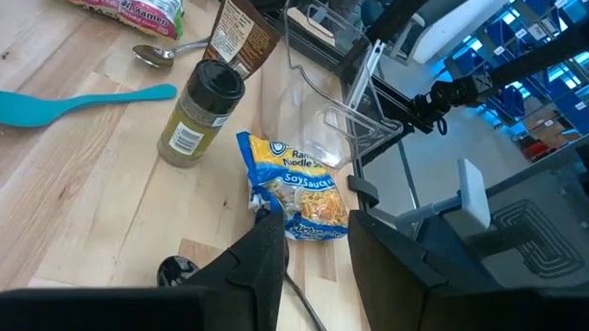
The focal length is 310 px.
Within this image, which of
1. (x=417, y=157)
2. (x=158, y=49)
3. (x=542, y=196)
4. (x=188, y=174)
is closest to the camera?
(x=188, y=174)

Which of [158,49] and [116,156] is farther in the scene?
[158,49]

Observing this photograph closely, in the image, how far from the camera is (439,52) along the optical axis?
4258 millimetres

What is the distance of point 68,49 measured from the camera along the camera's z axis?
1.030ft

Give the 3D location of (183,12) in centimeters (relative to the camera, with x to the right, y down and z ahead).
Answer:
(-15.5, -21.3, 43.5)

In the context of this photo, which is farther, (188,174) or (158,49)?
(158,49)

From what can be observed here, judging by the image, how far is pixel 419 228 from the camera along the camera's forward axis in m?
1.14

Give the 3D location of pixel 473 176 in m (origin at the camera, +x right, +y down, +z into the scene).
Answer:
(0.561, 0.035, 0.975)

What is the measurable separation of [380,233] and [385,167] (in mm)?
2398

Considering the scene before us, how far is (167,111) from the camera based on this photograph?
34.6 cm

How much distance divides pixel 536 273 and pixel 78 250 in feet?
4.58

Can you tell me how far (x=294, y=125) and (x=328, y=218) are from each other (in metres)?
0.14

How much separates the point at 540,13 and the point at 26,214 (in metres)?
4.82

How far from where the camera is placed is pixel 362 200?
46.7cm

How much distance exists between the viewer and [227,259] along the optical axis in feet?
0.23

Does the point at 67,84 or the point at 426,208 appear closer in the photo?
the point at 67,84

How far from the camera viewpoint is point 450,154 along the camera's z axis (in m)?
3.37

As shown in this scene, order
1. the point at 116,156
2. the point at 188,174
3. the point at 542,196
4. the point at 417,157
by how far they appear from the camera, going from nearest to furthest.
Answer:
the point at 116,156 < the point at 188,174 < the point at 542,196 < the point at 417,157

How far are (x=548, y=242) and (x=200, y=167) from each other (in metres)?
1.24

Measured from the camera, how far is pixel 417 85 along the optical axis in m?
3.65

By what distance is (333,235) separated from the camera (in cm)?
35.3

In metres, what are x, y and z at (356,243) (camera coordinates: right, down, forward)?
(0.019, 0.024, 0.095)

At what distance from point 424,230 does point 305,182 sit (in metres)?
0.92
